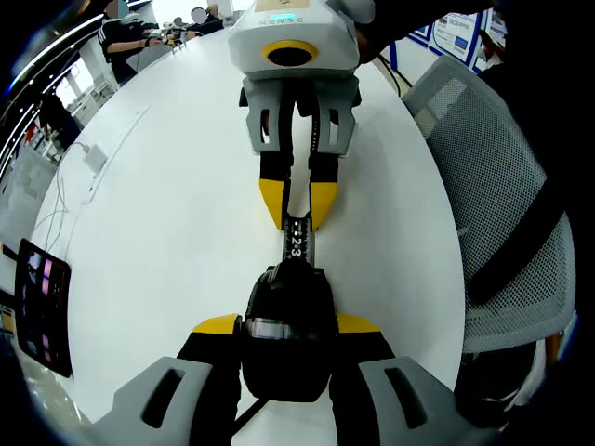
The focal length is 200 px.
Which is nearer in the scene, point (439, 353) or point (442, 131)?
point (439, 353)

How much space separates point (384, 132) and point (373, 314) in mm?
247

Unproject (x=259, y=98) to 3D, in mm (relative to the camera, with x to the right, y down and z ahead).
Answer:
(-25, -98, 125)

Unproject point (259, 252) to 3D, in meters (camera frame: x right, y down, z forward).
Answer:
(-0.031, 0.024, 0.182)

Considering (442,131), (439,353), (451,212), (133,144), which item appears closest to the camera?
(439,353)

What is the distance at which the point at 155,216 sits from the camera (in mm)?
200

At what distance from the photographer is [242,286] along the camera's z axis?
170 millimetres

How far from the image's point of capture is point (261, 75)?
0.106 metres

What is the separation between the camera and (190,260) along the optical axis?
0.583ft

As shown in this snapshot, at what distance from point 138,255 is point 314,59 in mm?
254

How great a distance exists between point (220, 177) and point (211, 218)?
54 mm

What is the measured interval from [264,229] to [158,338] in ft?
0.541

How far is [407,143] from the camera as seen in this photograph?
0.238 m

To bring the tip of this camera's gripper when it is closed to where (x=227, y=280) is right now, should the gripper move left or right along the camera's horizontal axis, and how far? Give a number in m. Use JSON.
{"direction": "left", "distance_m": 0.064}

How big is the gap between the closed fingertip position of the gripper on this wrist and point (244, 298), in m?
0.069

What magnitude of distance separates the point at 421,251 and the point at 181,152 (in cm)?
33.8

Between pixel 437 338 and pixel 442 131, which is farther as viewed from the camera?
pixel 442 131

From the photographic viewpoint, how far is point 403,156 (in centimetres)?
22.8

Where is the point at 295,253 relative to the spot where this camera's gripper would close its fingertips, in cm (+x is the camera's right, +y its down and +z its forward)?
(-0.1, -3.5, 5.7)

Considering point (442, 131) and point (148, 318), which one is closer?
point (148, 318)

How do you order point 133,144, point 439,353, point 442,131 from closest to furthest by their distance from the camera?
1. point 439,353
2. point 442,131
3. point 133,144

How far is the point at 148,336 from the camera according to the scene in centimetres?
14.2

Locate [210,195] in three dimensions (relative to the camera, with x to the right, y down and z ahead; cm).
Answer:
(-9.3, -3.5, 20.7)

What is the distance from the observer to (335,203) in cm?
20.4

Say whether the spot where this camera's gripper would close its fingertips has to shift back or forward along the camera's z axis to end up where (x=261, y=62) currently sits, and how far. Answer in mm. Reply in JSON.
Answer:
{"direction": "back", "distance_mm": 33}

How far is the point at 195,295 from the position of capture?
0.536 feet

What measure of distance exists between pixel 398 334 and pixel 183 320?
209mm
